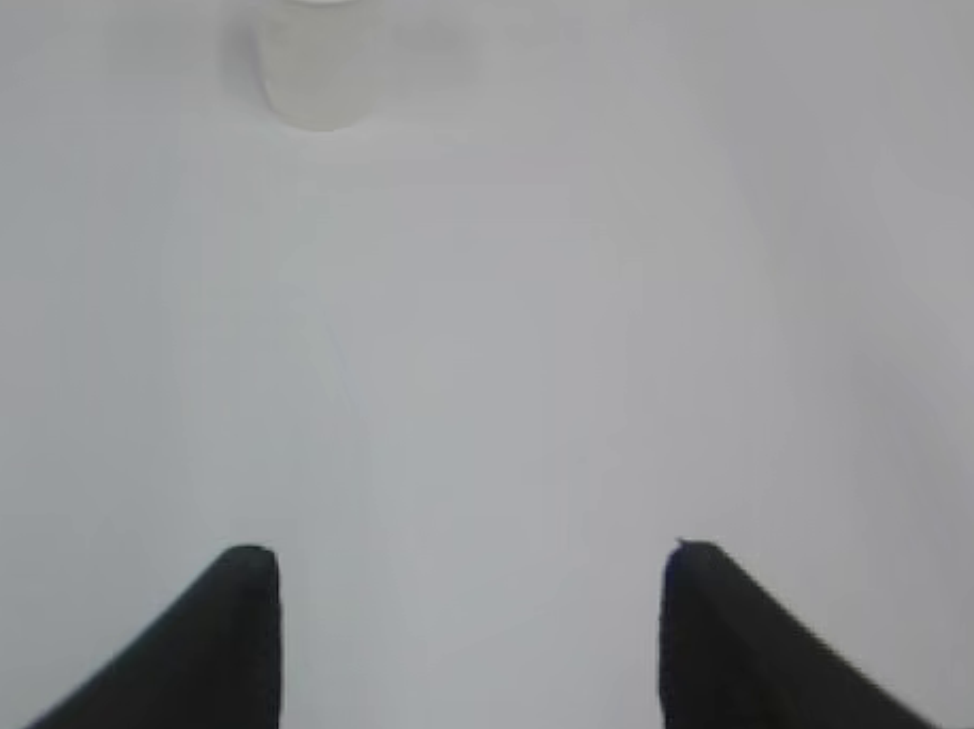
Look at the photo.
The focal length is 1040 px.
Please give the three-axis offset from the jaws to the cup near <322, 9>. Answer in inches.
left by 2.4, then up by 1.9, then forward by 14.4
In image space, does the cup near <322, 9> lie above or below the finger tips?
above
